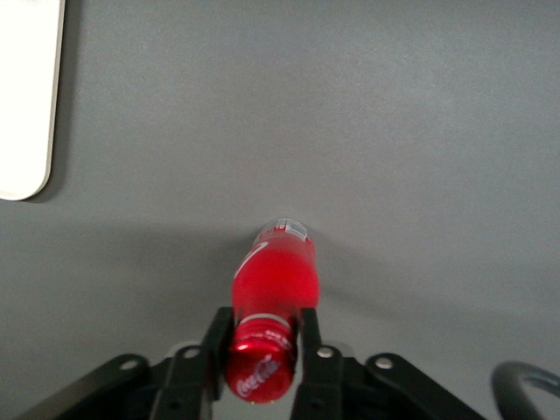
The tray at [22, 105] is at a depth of 28.1 cm.
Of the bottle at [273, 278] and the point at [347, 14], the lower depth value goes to the bottle at [273, 278].
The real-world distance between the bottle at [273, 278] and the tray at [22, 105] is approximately 27.3 cm.
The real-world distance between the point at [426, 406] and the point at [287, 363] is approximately 5.2 cm.
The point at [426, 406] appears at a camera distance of 8.2 cm.
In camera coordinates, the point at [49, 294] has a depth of 30.9 cm.
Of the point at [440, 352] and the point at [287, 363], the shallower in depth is the point at [287, 363].
